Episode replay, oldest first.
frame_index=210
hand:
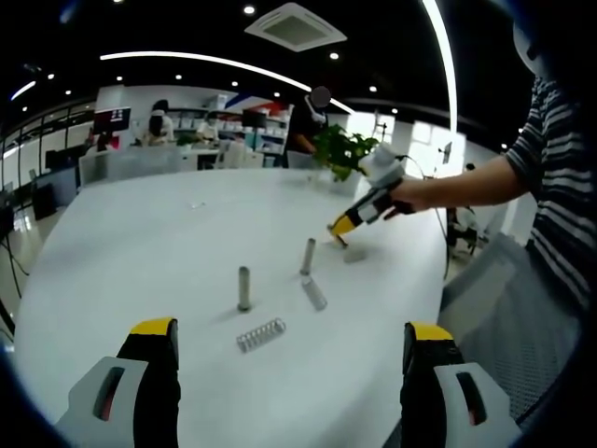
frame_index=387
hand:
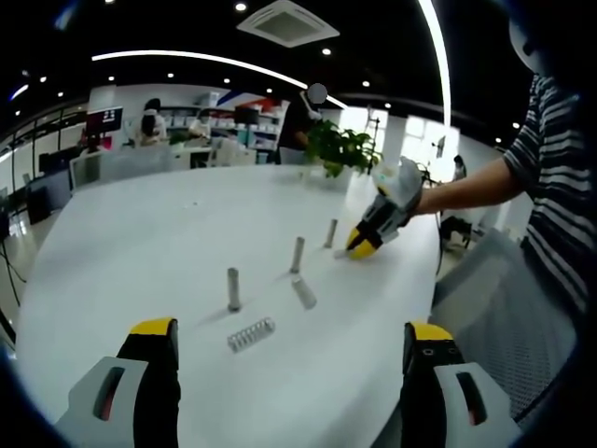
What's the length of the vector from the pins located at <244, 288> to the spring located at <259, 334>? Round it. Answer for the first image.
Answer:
Looks like 5 cm.
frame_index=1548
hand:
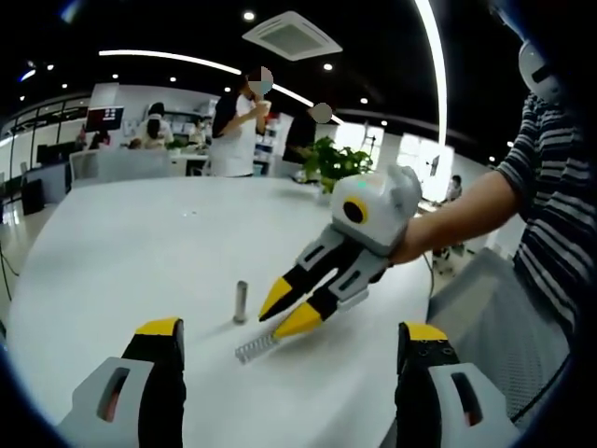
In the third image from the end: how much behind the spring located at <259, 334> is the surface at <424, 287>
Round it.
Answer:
by 12 cm
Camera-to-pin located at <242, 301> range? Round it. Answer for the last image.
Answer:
Roughly 20 cm from the viewpoint.
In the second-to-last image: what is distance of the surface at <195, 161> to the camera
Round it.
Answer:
Roughly 261 cm.
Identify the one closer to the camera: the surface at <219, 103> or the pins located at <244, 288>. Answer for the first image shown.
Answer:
Going with the pins located at <244, 288>.
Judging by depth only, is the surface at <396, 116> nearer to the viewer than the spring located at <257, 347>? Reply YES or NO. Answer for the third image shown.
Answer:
NO
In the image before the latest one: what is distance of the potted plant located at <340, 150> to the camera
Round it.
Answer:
Close to 83 cm.
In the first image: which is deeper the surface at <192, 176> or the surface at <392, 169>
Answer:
Looks like the surface at <192, 176>.
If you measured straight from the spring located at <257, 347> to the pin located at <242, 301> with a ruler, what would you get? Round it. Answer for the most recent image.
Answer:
Around 5 cm, point to point.
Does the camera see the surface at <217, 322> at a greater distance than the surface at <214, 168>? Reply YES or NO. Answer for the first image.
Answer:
NO
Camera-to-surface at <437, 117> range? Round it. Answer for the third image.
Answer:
Depth: 297 cm.
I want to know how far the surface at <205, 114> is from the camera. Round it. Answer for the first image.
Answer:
398 cm from the camera.
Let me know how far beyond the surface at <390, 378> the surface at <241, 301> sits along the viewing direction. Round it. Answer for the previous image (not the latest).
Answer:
Around 8 cm, I think.
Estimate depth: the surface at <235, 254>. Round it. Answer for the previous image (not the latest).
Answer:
The surface at <235, 254> sits about 32 cm away.
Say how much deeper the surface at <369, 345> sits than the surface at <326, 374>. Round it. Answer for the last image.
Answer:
4 cm behind.
